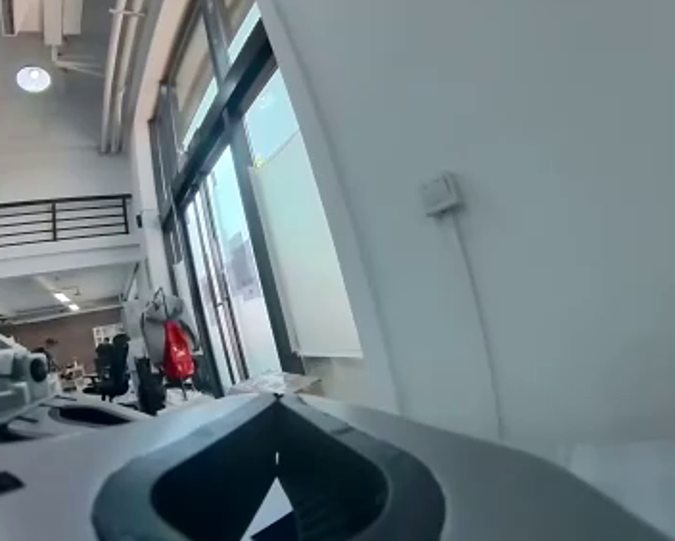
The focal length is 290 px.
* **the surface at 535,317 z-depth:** 0.56 metres
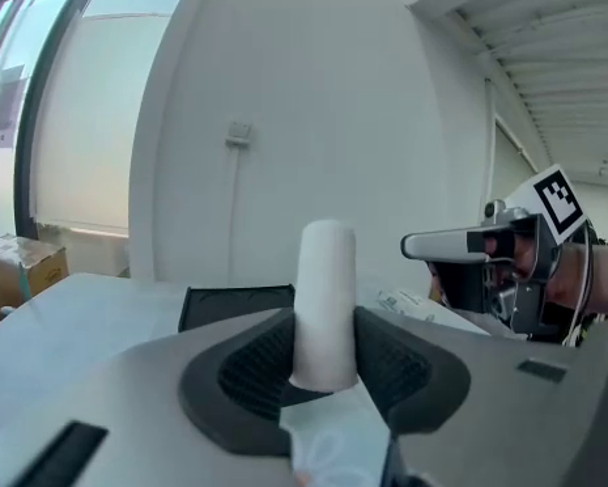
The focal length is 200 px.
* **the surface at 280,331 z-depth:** 0.09 metres
